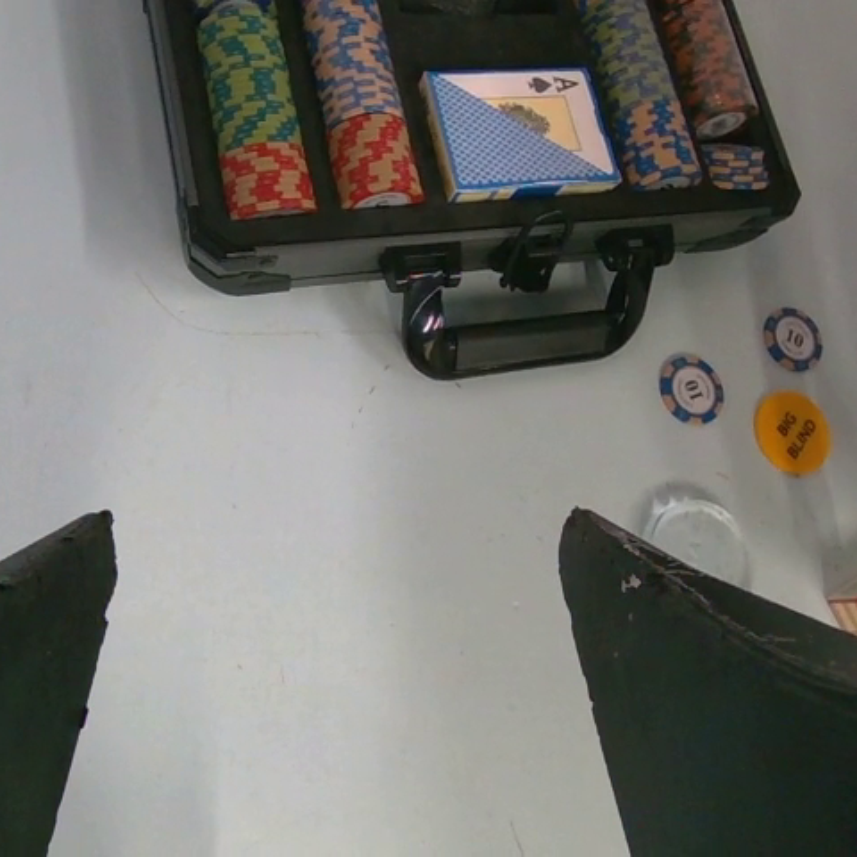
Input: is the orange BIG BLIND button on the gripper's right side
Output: Yes.
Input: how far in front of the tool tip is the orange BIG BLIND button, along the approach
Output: 8.0 inches.
